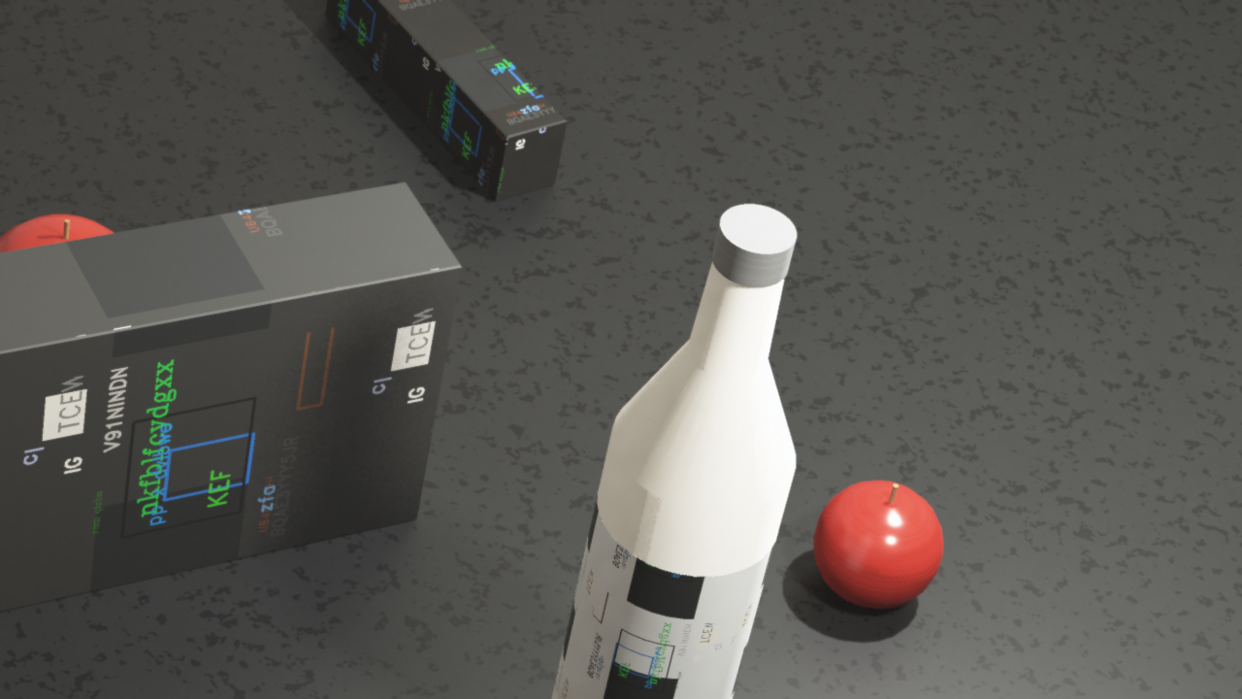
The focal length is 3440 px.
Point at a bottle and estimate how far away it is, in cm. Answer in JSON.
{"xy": [690, 494], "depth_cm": 136.6}
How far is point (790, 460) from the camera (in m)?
1.390
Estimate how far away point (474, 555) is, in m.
1.595
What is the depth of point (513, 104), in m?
1.791
